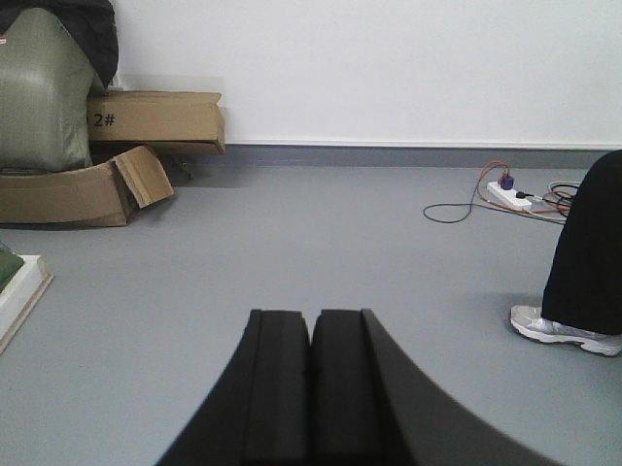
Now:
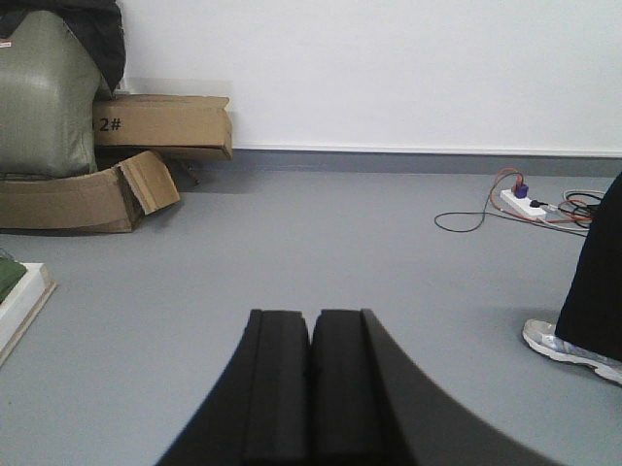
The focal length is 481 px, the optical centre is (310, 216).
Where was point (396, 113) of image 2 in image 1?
[385, 107]
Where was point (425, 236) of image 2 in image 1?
[414, 227]
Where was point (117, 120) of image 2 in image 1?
[110, 116]
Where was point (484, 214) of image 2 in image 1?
[471, 205]
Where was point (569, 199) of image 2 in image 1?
[553, 190]
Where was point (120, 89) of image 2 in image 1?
[113, 86]
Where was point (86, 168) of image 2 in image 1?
[81, 162]
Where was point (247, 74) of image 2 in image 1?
[239, 70]
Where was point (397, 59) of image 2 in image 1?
[385, 55]
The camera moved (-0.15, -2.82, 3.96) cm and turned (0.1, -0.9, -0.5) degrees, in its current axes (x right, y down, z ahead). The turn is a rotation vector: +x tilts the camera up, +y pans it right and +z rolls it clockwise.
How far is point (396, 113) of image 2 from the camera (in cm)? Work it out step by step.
In image 1: (385, 107)
Lens distortion: small
Without the rotation = (385, 107) rotated by (-0.1, 0.9, 0.5) degrees = (394, 108)
Disparity in y = 108 − 113 = -5 px, too small to triangulate
Depth ≈ 215.8 cm
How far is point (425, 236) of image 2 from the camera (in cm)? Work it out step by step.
In image 1: (414, 227)
Lens distortion: small
Without the rotation = (414, 227) rotated by (-0.1, 0.9, 0.5) degrees = (422, 229)
Disparity in y = 229 − 236 = -7 px, too small to triangulate
Depth ≈ 184.2 cm
